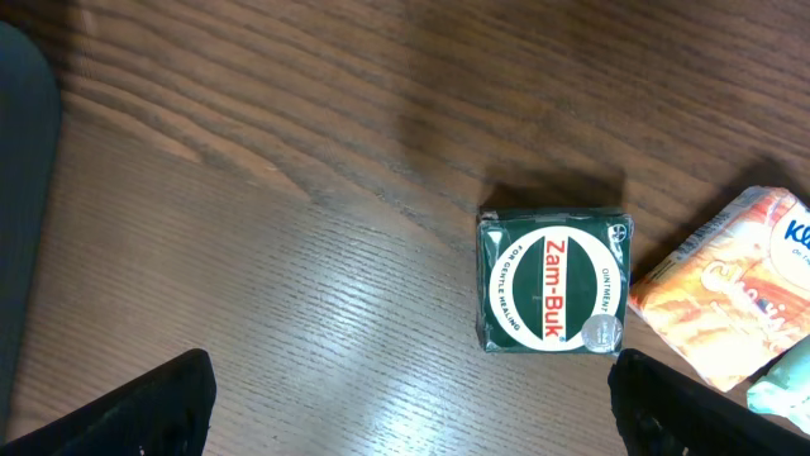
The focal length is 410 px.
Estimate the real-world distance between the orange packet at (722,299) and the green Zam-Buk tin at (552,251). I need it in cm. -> 7.1
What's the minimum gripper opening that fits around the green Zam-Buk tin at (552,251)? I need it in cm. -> 6.1
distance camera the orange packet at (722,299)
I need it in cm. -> 16.6
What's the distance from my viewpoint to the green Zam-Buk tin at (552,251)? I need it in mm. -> 172
